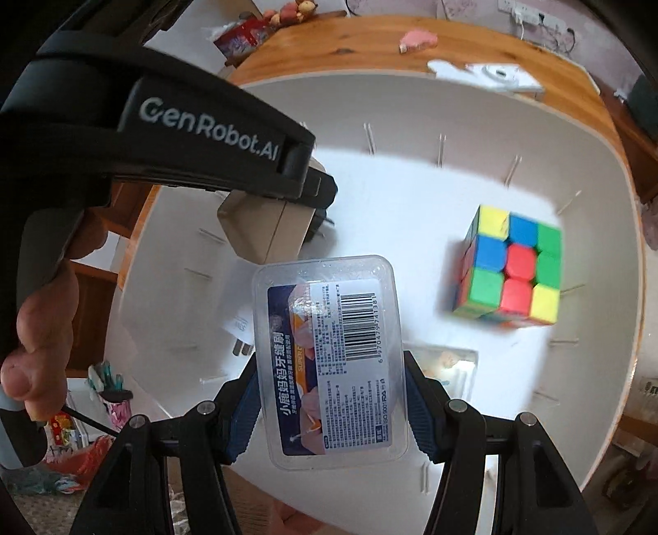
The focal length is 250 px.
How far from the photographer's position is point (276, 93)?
148 millimetres

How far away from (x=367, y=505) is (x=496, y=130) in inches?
8.98

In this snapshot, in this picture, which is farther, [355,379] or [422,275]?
[422,275]

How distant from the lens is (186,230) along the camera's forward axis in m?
0.183

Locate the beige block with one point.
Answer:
[258,230]

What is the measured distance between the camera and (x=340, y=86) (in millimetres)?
129

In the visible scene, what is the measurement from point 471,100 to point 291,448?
199 mm

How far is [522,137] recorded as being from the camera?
103 mm

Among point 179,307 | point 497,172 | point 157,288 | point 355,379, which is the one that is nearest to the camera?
point 355,379

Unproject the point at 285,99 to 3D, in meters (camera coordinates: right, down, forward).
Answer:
(-0.037, -0.148, 0.153)

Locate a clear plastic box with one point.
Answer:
(329, 358)

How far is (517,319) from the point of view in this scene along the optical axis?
10.9 centimetres

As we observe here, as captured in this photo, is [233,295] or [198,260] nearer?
[233,295]

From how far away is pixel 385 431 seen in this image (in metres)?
0.086

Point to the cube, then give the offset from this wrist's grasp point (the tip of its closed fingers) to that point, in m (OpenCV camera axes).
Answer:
(512, 273), offset (0.085, -0.045, -0.030)

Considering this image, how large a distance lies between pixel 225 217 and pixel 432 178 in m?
0.154

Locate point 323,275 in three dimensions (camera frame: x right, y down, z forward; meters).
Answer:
(-0.003, -0.006, 0.095)

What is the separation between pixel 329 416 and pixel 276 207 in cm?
8.8

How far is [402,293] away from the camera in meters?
0.165

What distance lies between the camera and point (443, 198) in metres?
0.167

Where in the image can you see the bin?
[596,173]
